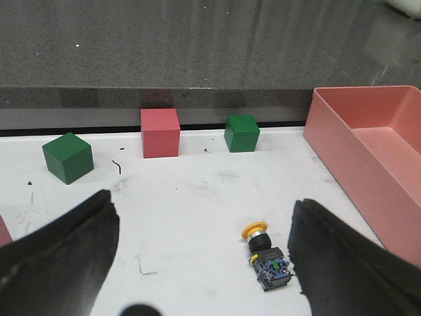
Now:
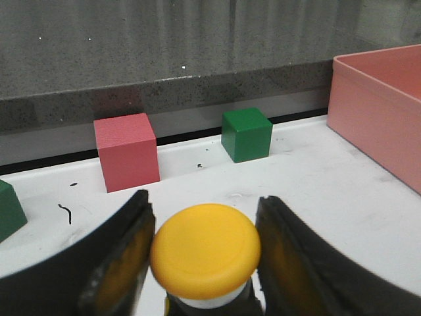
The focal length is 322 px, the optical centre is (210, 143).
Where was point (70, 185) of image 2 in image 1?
[120, 149]
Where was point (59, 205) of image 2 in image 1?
[113, 161]
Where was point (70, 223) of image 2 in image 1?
[119, 174]
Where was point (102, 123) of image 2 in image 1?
[146, 112]
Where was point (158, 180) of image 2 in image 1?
[177, 155]
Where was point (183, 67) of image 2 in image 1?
[206, 79]
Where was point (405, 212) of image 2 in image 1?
[332, 204]
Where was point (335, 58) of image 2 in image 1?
[315, 89]
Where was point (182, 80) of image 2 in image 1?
[203, 90]
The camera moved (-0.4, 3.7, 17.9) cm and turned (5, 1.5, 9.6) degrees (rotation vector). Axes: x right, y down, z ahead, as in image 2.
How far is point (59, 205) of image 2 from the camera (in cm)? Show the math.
Match in image 1: (113, 161)
Lens distortion: small
Corrected for the turn = (113, 161) rotated by (-5, -1.5, -9.6) degrees = (109, 207)
Shift in x = 109 - 59 = 50 px
Pixels from centre = 109 - 210 = -101 px
Depth = (focal length · move right - pixels from centre · move ahead) / shift = (322 · (-0.4) - (-101) · 17.9) / 50 = (-128.8 - (-1807.9)) / 50 = 1679.1 / 50 = 33.6 cm
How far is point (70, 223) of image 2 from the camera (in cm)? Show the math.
Match in image 1: (119, 174)
Lens distortion: small
Corrected for the turn = (119, 174) rotated by (-5, -1.5, -9.6) degrees = (117, 219)
Shift in x = 117 - 70 = 47 px
Pixels from centre = 117 - 210 = -93 px
Depth = (focal length · move right - pixels from centre · move ahead) / shift = (322 · (-0.4) - (-93) · 17.9) / 47 = (-128.8 - (-1664.7)) / 47 = 1535.9 / 47 = 32.7 cm
